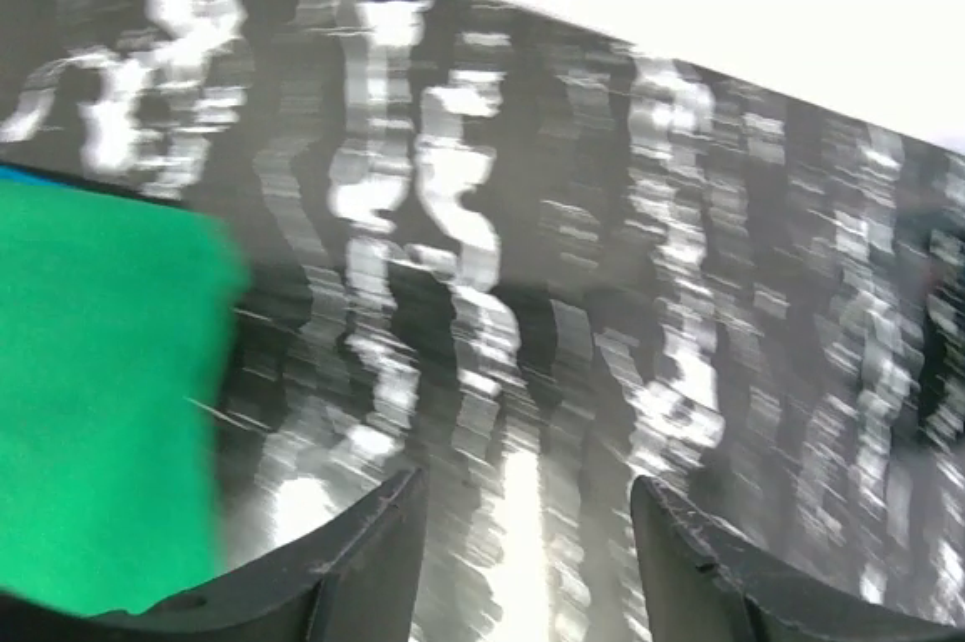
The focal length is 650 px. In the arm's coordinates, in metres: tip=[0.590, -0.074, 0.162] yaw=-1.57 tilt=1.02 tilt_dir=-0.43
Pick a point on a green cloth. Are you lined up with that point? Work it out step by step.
Green cloth: pixel (121, 290)
Spot straight below the gripper: (343, 457)
Offset right in the picture: about -0.077 m
Offset up in the picture: about 0.055 m
Picture right, in the arm's axes = (cos(yaw), sin(yaw)) = (cos(-1.57), sin(-1.57)) = (0.001, -1.000)
Picture up, in the arm's axes = (-sin(yaw), cos(yaw)) = (1.000, 0.001)
Move = offset right * picture right + offset up * picture up = -0.077 * (0.001, -1.000) + 0.055 * (1.000, 0.001) = (0.055, 0.077) m
New position = tip + move = (0.590, -0.074) + (0.055, 0.077) = (0.645, 0.003) m
Length of the move = sqrt(0.055^2 + 0.077^2) = 0.095 m
Lined up (within 0.02 m)? 0.095 >= 0.02, so no
